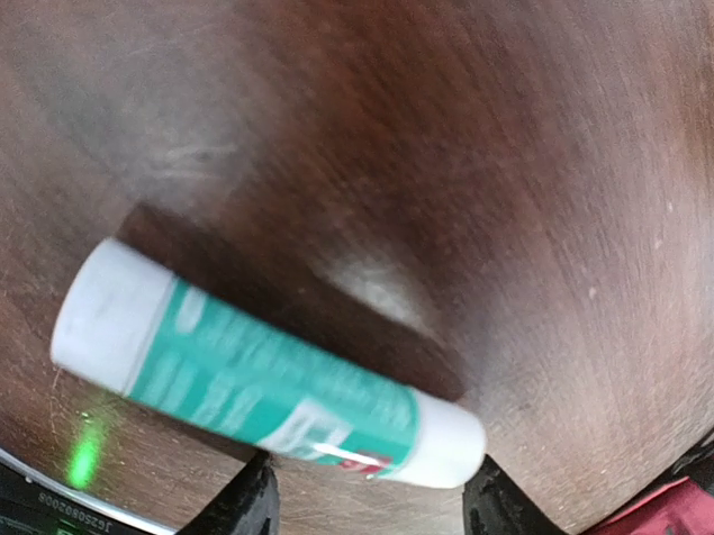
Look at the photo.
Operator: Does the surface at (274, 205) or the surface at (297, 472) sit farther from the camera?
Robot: the surface at (297, 472)
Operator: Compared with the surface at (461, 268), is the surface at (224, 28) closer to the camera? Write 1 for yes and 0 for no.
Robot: 1
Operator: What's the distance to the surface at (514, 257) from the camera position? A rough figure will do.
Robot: 63 mm
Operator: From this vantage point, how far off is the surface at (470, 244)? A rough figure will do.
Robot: 60 mm
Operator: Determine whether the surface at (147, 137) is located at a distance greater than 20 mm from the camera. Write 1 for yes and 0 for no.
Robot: 1
